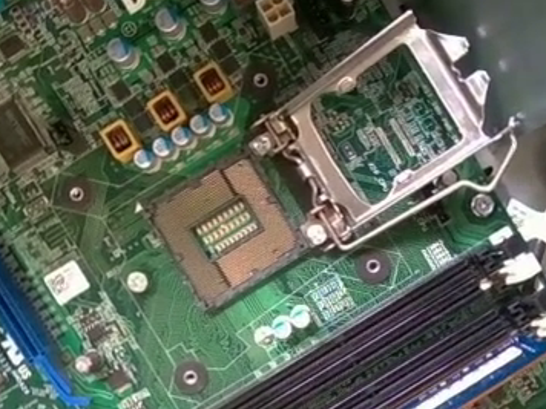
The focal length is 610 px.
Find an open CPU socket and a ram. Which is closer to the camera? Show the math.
Open CPU socket: pixel (226, 233), depth ≈ 21.0 cm
Ram: pixel (460, 399), depth ≈ 18.2 cm
Compare the depths: 18.2 < 21.0
Answer: ram
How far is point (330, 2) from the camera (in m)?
0.206
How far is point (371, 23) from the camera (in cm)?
20.6
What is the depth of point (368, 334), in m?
0.207
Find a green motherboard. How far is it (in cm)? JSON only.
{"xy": [101, 304], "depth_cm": 21.2}
